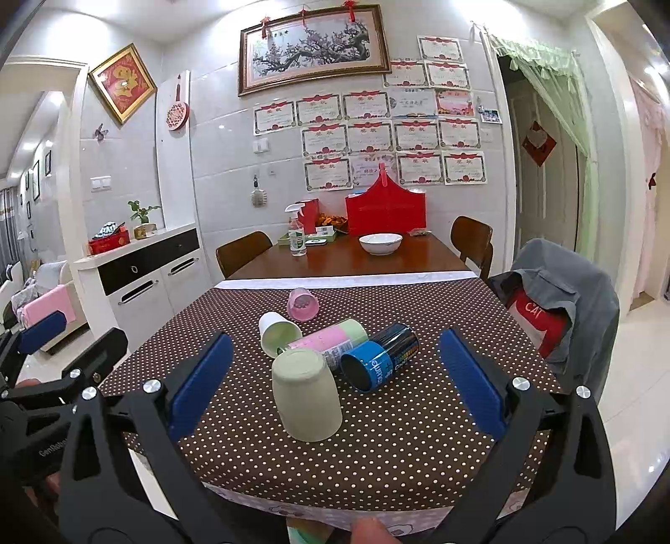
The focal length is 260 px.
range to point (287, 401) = 0.24 m.
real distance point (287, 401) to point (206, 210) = 1.72 m.
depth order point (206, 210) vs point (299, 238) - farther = Point (206, 210).
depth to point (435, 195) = 1.43 m.
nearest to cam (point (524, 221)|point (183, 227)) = Point (183, 227).
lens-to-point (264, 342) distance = 0.42 m.
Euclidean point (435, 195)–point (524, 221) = 1.43 m.
